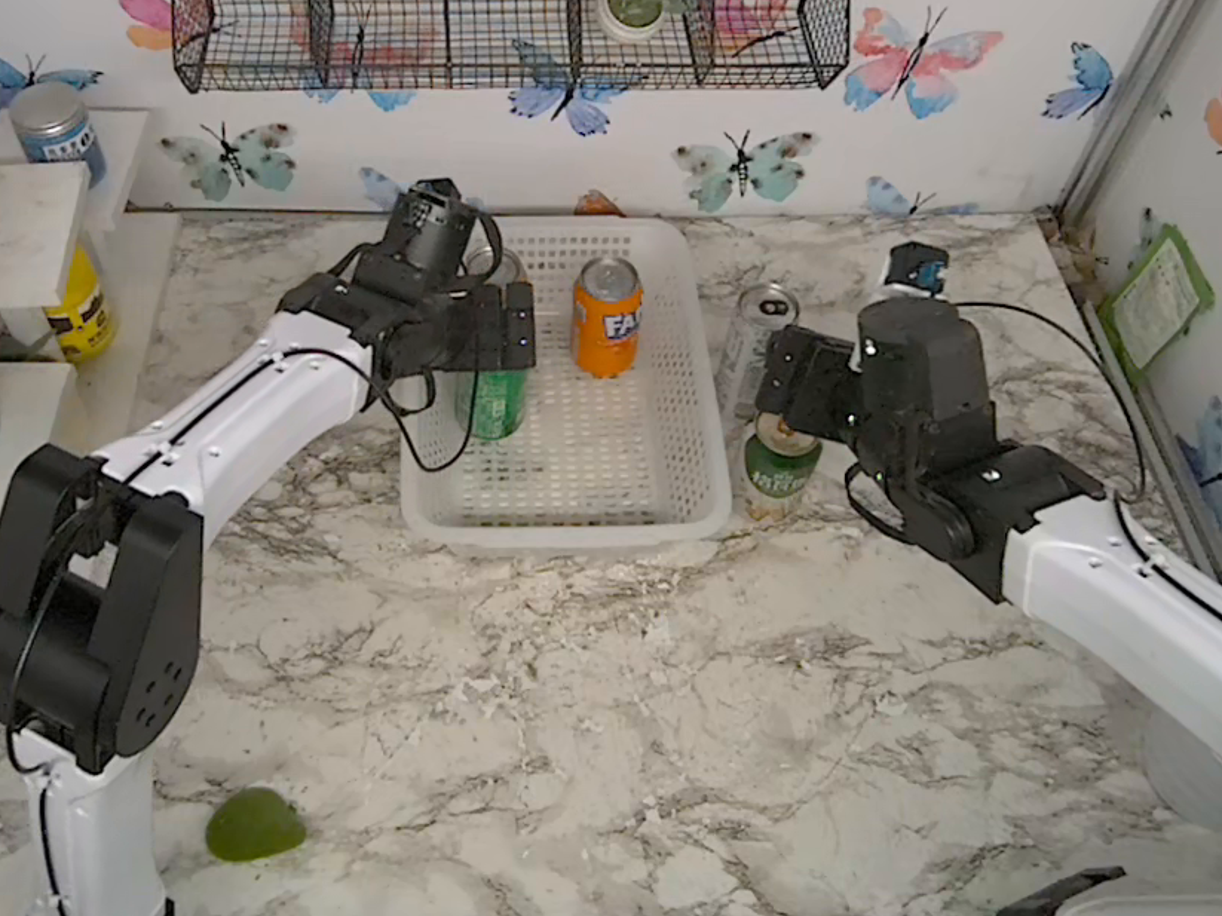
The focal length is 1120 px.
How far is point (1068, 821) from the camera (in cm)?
83.7
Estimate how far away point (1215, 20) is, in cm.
104.5
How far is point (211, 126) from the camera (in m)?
1.181
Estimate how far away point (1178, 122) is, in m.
1.096
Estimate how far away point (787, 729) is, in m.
0.878
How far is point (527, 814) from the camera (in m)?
0.841
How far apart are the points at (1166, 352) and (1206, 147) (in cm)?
20.6
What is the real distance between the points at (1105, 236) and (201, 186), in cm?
100.2
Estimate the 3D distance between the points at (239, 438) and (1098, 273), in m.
1.046
